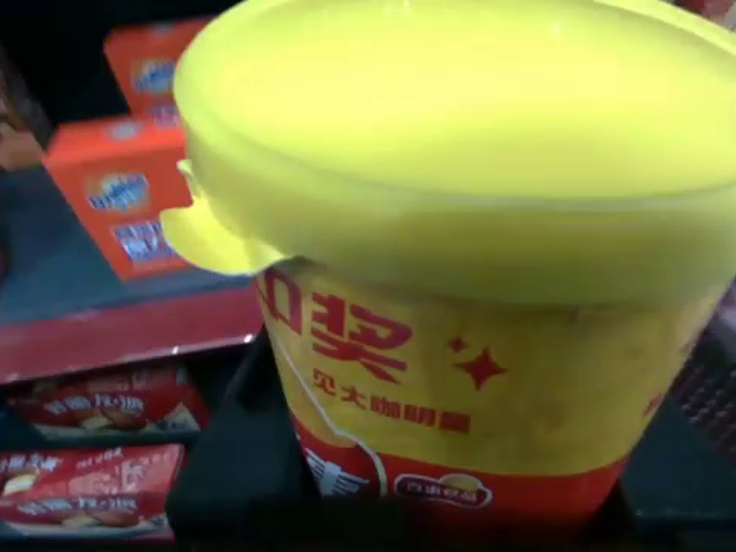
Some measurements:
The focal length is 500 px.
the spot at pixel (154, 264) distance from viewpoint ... 0.355 m
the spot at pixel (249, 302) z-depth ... 0.355 m
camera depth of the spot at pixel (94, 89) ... 0.498 m
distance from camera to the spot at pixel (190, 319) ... 0.359 m
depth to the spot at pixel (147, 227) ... 0.334 m
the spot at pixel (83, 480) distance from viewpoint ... 0.584 m
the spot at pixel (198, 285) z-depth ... 0.345 m
